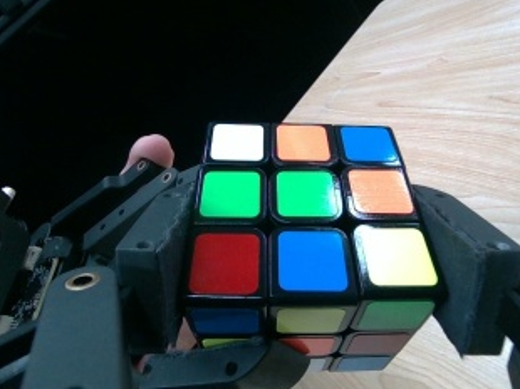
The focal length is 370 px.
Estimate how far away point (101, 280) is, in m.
0.059
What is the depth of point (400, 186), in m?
0.090
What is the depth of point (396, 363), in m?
0.204
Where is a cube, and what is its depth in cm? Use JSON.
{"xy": [306, 213], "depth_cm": 8.3}
